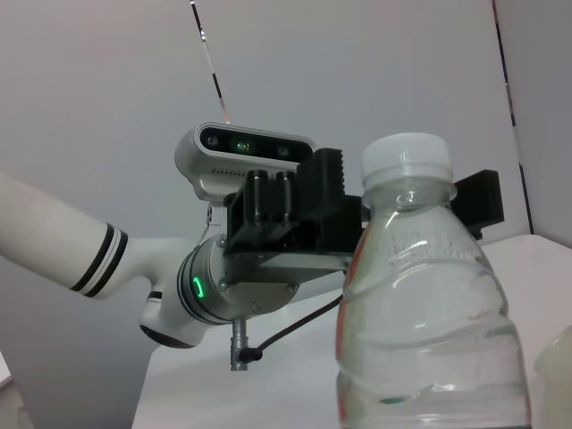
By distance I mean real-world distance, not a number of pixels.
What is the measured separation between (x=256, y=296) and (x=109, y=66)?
0.479m

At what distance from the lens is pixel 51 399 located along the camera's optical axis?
0.804m

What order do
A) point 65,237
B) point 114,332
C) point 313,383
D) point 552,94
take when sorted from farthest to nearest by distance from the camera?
point 114,332, point 552,94, point 313,383, point 65,237

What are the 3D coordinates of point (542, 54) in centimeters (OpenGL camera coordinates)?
(31.3, 20.2, -68.2)

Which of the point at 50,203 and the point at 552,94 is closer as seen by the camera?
the point at 50,203

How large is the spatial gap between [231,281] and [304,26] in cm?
48.6

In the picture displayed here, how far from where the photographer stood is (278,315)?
0.779 meters

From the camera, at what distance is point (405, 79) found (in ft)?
2.487

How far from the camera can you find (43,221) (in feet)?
1.362

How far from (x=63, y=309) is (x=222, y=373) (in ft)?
0.878

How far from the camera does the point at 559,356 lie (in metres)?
0.439

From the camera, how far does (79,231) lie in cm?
42.6

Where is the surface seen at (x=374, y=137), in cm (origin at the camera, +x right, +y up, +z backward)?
(11.8, 11.2, -77.2)

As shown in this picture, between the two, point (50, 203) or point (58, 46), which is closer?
point (50, 203)

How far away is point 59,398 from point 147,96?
0.461 m

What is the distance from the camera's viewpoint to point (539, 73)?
701 mm

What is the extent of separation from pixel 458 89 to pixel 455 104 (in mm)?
20

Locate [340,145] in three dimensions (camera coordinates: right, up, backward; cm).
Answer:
(6.9, 10.1, -77.2)

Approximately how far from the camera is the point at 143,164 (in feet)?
2.435

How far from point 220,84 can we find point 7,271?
1.268 ft

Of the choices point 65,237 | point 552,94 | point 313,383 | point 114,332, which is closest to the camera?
point 65,237

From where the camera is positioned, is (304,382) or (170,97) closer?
(304,382)

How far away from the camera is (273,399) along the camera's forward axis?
58.1 centimetres
